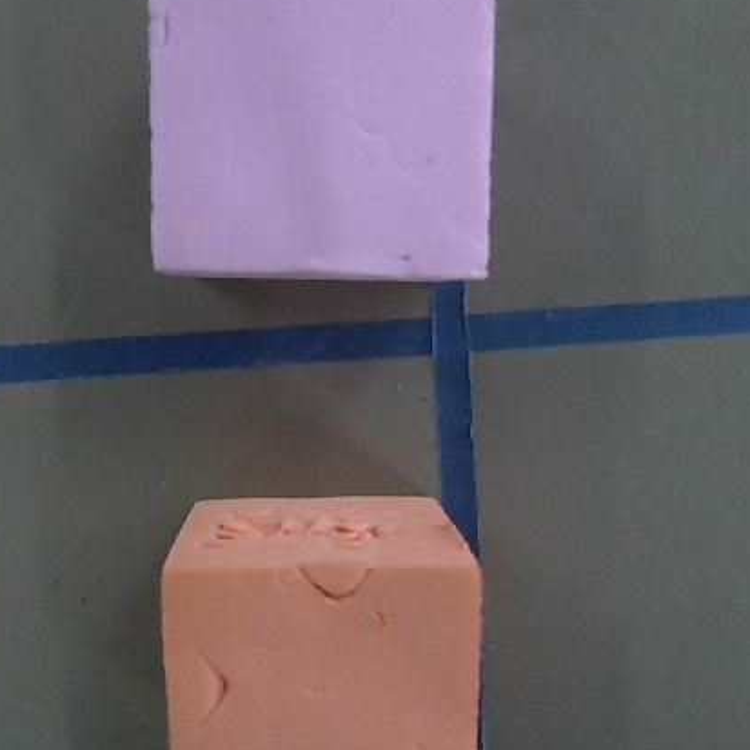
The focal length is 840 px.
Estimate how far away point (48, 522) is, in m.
0.215
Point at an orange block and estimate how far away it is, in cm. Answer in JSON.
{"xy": [322, 618], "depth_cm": 16.2}
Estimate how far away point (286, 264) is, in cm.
15.5
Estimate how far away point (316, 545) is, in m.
0.174
